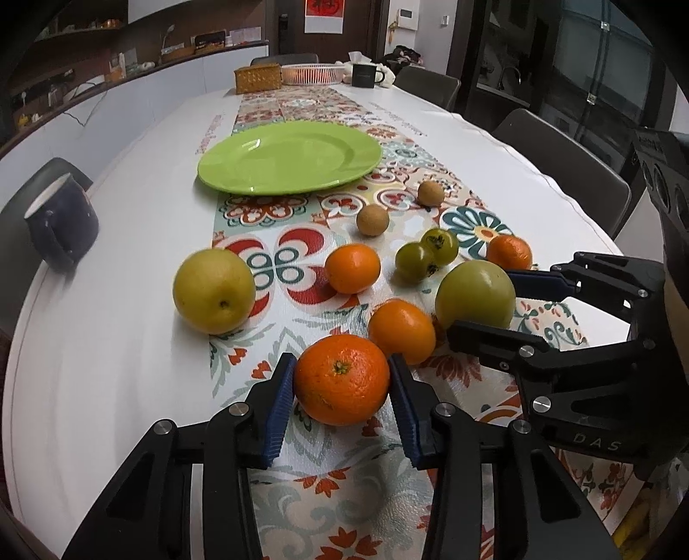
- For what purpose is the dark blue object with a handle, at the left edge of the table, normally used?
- It is normally used for holding and drinking beverages.
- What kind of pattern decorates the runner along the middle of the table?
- The runner is decorated with colourful floral and leaf motifs.
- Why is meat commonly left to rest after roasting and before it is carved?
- Resting allows the juices to redistribute, so that less liquid is lost when the meat is cut.
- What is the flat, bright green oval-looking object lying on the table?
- A green plate.
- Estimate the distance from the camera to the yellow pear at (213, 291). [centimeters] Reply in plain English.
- In this image, the depth of the yellow pear at (213, 291) is roughly 12 cm.
